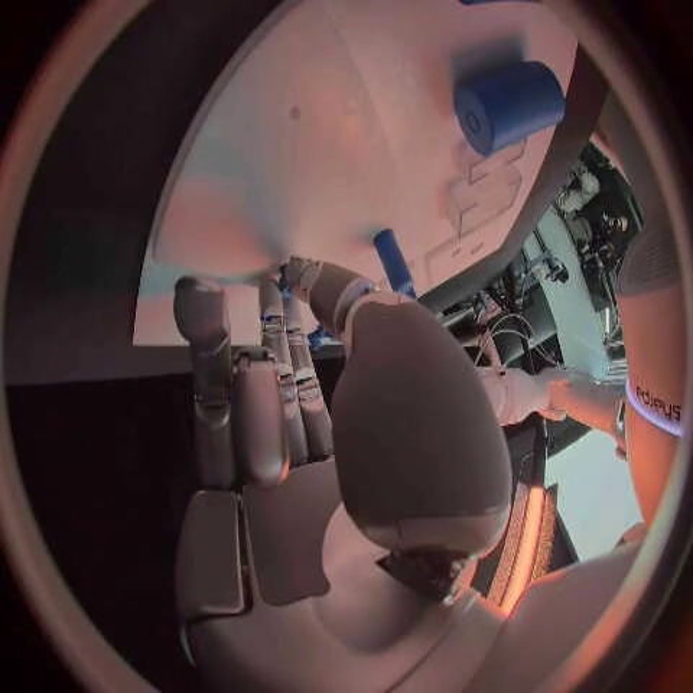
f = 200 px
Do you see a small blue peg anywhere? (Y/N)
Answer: Y
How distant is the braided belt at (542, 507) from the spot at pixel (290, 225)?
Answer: I can't tell, because I don't see any braided belt.
